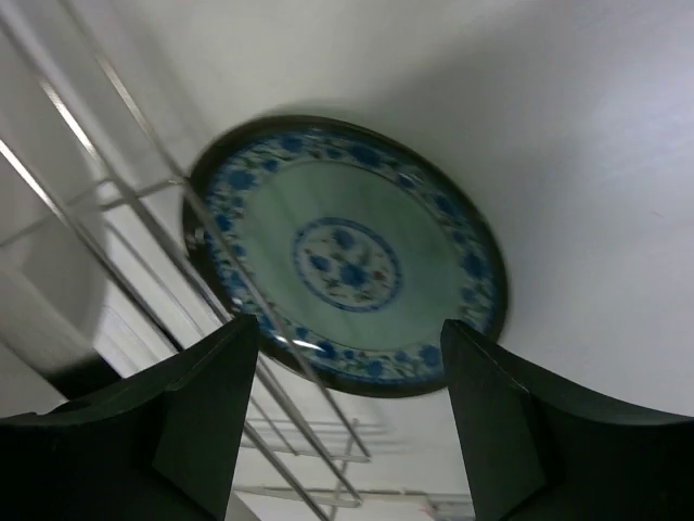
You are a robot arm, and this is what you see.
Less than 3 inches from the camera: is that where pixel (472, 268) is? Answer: nope
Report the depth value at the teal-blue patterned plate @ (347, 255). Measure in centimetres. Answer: 19.0 centimetres
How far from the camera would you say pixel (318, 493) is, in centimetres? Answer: 36.9 centimetres
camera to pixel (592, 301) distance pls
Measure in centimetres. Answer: 16.5 centimetres
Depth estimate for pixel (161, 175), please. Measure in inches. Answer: 8.0 inches
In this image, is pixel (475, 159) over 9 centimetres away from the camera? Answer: yep
